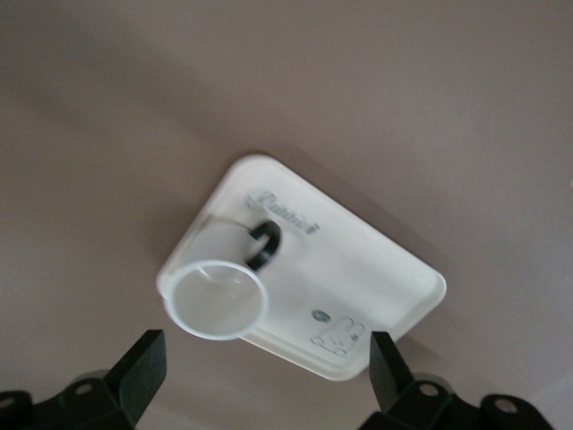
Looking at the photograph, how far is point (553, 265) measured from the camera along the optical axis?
1.423ft

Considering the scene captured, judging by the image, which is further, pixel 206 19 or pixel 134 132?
pixel 134 132

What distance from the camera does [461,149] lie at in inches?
14.13

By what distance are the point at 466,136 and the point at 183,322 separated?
13.37 inches

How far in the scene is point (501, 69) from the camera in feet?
1.068

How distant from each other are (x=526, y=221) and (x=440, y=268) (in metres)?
0.111

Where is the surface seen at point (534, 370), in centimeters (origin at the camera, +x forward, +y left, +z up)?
(52.1, -37.1, -23.0)

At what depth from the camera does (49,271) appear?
40.1 cm

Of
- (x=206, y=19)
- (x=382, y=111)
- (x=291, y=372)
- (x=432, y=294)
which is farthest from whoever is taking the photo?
(x=291, y=372)

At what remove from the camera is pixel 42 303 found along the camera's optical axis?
420 mm

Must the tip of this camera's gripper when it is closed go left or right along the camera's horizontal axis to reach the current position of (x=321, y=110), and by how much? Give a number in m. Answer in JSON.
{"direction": "right", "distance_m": 0.042}

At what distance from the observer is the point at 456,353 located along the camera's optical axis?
0.496 metres

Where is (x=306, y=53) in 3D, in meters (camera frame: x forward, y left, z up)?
(0.312, -0.016, 0.149)

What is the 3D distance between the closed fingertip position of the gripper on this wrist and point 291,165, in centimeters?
22.7

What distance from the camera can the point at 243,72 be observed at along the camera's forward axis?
1.037 feet

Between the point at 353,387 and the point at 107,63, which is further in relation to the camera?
the point at 353,387

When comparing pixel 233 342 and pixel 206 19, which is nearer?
pixel 206 19

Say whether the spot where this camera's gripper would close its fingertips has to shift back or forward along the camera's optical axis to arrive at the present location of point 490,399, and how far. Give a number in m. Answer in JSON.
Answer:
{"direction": "back", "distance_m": 0.064}

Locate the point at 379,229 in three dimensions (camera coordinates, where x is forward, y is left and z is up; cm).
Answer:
(39.7, -10.3, -1.3)

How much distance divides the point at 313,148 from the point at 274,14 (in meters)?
0.124

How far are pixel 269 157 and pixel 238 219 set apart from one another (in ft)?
0.258

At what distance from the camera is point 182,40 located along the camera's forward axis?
30.2 cm

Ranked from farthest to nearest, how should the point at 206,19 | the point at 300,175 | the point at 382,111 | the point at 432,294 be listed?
the point at 432,294 > the point at 300,175 > the point at 382,111 > the point at 206,19

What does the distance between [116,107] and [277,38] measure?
0.531ft

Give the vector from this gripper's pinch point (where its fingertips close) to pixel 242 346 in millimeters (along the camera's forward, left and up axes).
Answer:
(305, 54, -110)

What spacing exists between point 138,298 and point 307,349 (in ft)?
0.761

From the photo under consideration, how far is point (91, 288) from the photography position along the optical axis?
0.415 meters
